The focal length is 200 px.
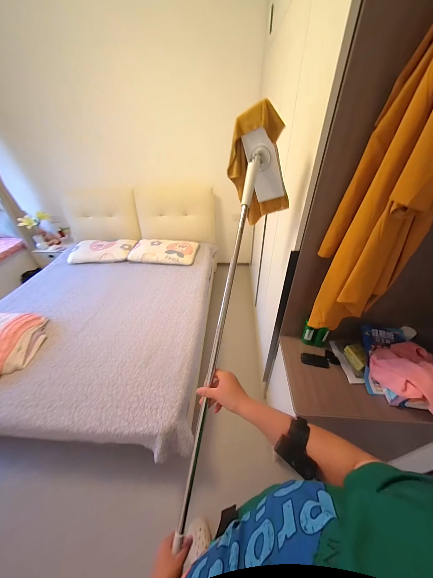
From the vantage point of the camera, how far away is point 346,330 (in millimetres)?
927

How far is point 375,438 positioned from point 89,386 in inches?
64.14

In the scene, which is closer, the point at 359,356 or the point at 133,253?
the point at 359,356

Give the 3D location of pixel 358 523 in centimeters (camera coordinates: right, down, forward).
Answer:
(14.4, 23.7, 20.2)

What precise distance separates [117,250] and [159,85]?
1.648m

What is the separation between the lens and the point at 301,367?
883 millimetres

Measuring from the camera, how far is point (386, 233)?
51.1cm

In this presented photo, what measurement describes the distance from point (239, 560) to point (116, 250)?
2.329 m

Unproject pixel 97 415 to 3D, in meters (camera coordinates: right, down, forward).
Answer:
(-0.607, 0.647, 1.019)

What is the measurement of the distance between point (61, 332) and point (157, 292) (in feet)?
2.378

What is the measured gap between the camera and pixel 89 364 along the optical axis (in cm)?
124.5

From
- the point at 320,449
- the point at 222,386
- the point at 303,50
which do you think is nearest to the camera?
the point at 320,449

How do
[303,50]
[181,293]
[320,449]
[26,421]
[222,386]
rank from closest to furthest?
[320,449] → [222,386] → [303,50] → [26,421] → [181,293]

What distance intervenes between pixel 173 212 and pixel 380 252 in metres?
2.161

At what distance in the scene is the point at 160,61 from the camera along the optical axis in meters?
1.844

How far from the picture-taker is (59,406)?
106.4 cm

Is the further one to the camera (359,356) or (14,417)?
(14,417)

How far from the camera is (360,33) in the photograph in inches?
16.07

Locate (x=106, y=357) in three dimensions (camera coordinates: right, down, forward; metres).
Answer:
(-0.706, 0.436, 1.275)

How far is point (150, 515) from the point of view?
3.911ft

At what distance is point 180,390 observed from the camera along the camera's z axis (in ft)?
3.625

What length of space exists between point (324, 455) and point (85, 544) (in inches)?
70.29

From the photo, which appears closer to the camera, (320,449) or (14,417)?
(320,449)
